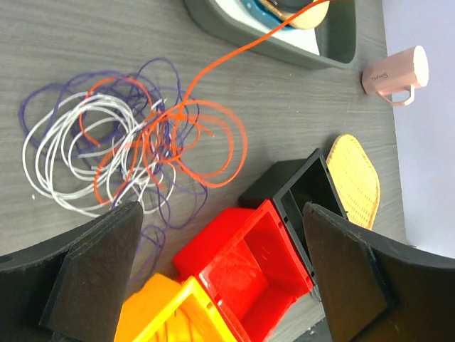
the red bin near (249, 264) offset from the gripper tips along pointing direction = 2.8 in
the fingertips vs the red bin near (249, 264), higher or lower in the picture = higher
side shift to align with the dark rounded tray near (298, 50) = 4.2 in to the right
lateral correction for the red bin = right
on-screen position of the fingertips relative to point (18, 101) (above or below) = below
